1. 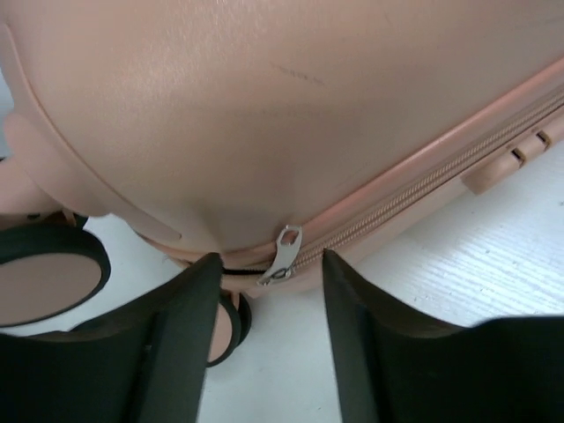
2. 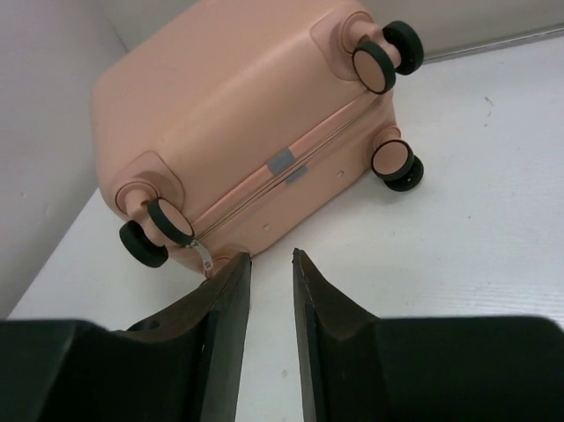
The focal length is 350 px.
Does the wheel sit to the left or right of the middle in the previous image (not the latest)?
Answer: left
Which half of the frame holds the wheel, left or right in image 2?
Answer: right
